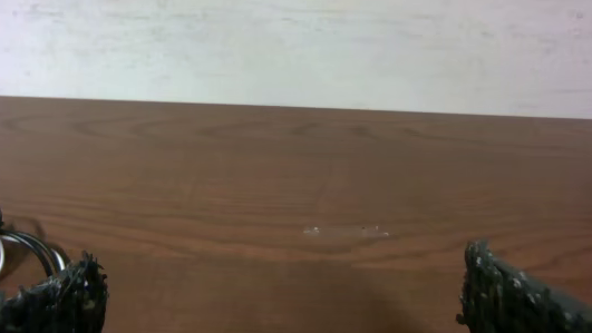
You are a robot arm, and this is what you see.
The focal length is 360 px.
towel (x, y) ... towel not visible
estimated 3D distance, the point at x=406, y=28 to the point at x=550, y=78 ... 25.4 centimeters
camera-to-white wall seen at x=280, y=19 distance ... 54.2 centimeters
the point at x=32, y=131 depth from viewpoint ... 51.8 centimeters
